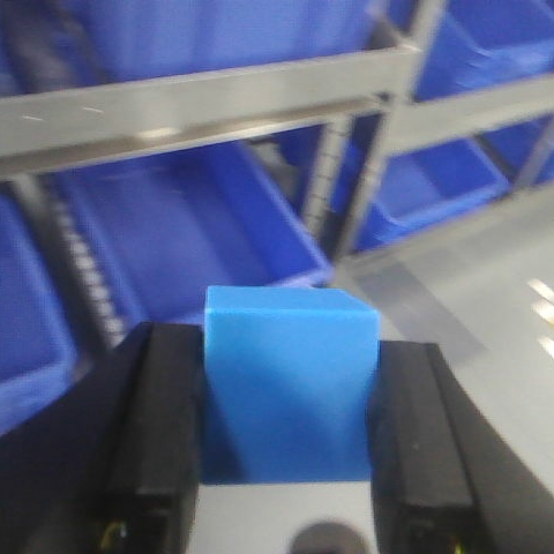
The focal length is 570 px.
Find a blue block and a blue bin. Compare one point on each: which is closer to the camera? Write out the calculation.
Blue block: at (291, 352), depth ≈ 10.7 cm
Blue bin: at (178, 224), depth ≈ 115.5 cm
Compare the depths: 10.7 < 115.5
Answer: blue block
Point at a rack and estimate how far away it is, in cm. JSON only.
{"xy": [34, 133], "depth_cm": 58.2}
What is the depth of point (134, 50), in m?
0.596
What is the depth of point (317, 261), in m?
0.990
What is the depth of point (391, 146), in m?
1.062
